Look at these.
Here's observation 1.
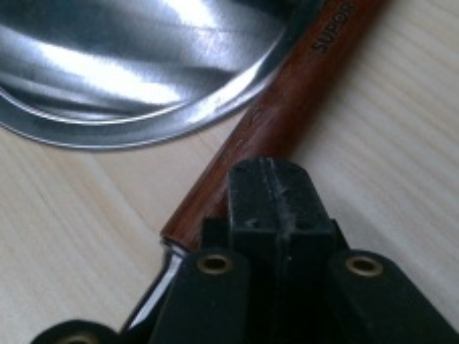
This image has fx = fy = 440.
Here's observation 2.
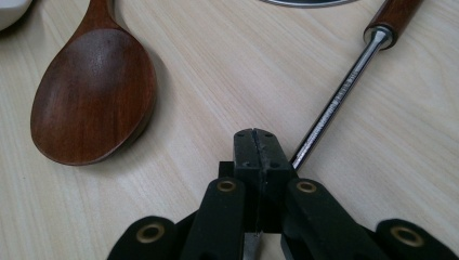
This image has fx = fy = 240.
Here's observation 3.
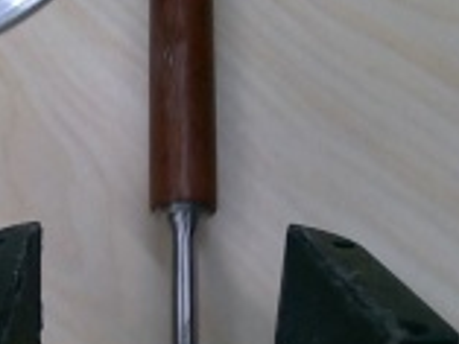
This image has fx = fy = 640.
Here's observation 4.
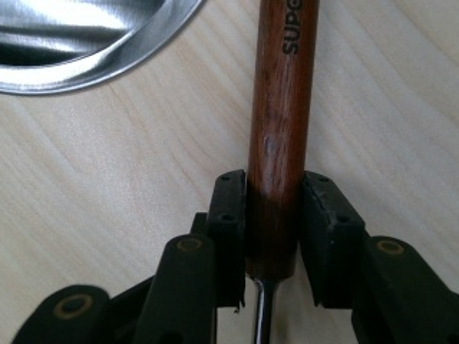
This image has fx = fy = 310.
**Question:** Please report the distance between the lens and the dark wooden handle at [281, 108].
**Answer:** about 3.1 in

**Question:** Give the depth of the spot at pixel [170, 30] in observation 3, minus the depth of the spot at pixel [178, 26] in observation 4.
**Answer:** 2.7 in

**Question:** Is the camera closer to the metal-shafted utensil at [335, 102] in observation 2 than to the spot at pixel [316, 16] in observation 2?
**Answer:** yes

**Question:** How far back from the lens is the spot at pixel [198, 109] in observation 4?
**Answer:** about 4.5 in

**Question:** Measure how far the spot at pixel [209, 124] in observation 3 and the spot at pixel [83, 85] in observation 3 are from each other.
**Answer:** about 1.6 in

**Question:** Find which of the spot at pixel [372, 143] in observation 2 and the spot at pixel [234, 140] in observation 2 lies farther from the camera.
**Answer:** the spot at pixel [372, 143] in observation 2

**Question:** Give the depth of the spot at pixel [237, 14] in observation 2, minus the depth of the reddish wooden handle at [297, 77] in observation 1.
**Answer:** 1.2 in

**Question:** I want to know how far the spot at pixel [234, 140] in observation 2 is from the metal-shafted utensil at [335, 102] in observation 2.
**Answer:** about 2.5 in

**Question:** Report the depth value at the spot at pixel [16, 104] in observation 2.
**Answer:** about 6.2 in

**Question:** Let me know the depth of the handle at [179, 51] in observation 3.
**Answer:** about 7.0 in

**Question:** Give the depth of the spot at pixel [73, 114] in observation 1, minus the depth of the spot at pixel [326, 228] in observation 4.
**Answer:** 3.0 in

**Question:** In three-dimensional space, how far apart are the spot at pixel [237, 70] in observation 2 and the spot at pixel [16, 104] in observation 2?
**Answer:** about 5.9 in

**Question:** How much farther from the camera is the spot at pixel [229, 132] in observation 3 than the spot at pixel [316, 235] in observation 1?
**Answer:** 4.5 in

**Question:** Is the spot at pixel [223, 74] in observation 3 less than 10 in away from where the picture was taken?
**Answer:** yes

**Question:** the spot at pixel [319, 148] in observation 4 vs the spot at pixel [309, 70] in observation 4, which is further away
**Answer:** the spot at pixel [319, 148] in observation 4

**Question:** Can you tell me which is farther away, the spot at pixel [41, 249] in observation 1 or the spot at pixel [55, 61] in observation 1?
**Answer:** the spot at pixel [55, 61] in observation 1

